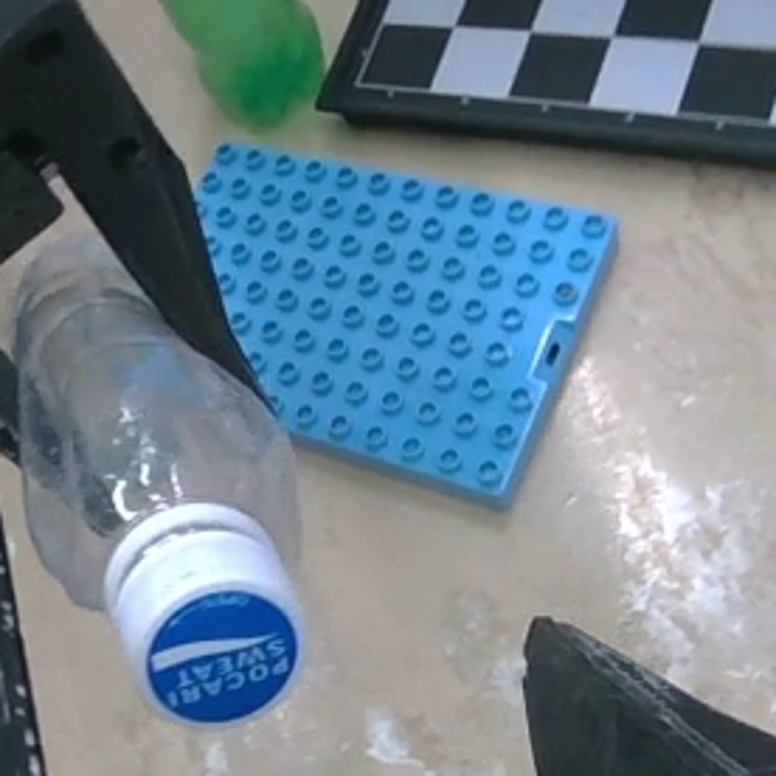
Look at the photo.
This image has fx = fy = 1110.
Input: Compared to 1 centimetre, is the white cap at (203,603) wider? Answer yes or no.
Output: yes
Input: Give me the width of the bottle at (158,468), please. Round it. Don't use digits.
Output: five centimetres
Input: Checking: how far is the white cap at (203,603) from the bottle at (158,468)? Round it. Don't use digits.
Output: four centimetres
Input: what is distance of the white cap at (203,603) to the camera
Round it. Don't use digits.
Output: seventeen centimetres
